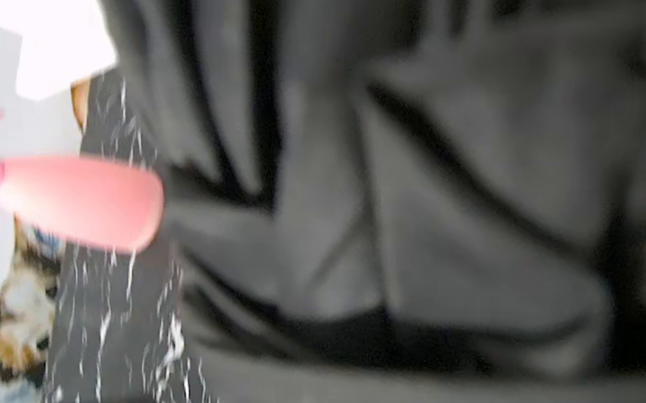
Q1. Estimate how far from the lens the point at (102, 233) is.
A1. 62.4 cm

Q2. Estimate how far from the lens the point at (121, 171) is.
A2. 62.2 cm

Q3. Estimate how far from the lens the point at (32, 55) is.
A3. 50.9 cm

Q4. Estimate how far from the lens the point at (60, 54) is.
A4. 47.7 cm

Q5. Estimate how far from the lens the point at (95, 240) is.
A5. 63.0 cm

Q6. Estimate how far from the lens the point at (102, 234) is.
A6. 62.7 cm

